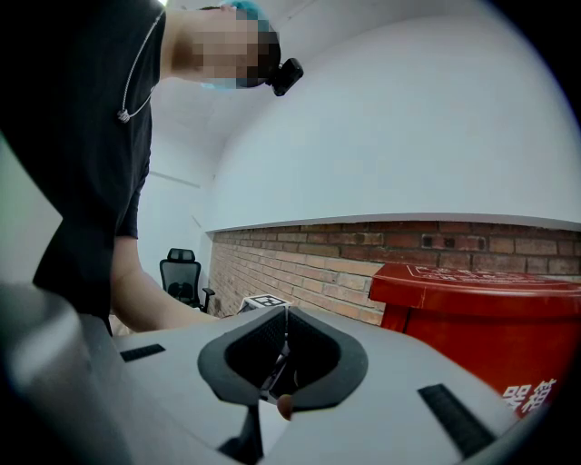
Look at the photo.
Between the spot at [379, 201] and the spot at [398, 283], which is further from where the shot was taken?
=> The spot at [379, 201]
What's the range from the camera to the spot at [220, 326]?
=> 7.0 cm
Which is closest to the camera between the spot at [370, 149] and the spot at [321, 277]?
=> The spot at [370, 149]
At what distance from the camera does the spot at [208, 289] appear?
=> 135.1 cm
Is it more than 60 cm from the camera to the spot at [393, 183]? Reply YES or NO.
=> NO
